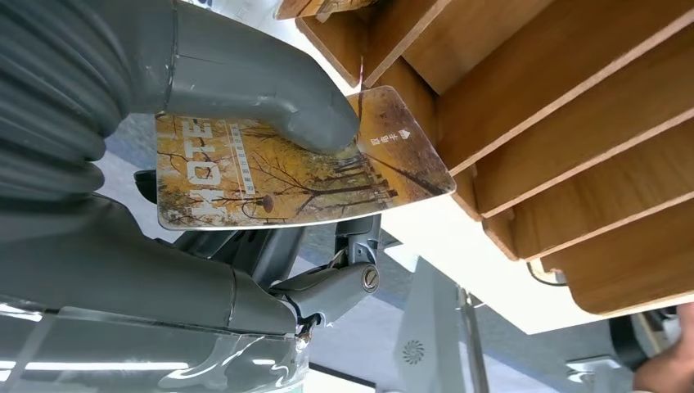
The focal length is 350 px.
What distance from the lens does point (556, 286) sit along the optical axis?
15.78 inches
